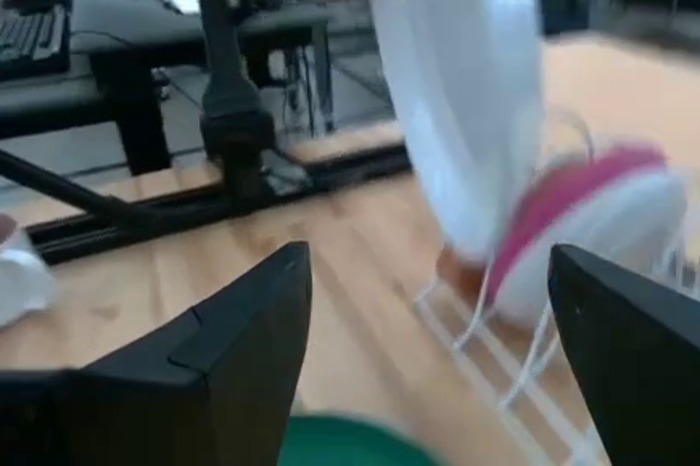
Looking at the image, how far left or right of the fingertips is the green plate at (327, 441)?

Roughly 2.1 inches to the left.

How far ahead of your fingertips is the white plate at (456, 13), counting only the way the gripper faces?

8.0 inches forward.

How far is the green plate at (327, 441) in front of your fingers, counting only the direction they point?

Estimated 7.3 inches.

Looking at the image, how far left or right of the fingertips is the white plate at (456, 13)?

Just about 1.0 inches to the right.

